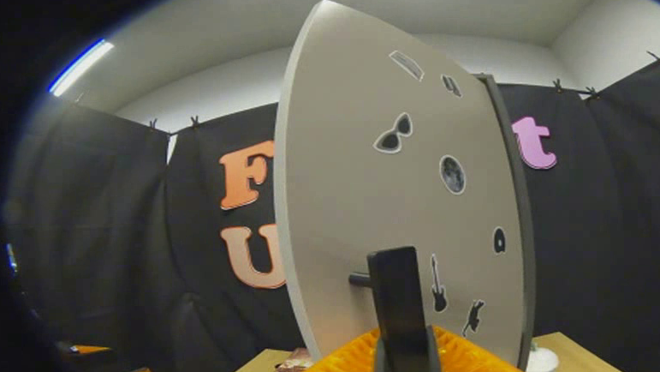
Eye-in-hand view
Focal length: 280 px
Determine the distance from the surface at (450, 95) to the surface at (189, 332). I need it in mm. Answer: approx. 1219 mm
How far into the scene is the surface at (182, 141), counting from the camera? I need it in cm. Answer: approx. 108.6 cm
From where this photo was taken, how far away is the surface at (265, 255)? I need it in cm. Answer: approx. 87.5 cm
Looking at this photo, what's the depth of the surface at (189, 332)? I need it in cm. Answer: approx. 86.6 cm
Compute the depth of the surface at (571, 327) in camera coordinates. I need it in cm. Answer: approx. 47.6 cm
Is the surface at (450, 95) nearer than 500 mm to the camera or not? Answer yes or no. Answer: yes
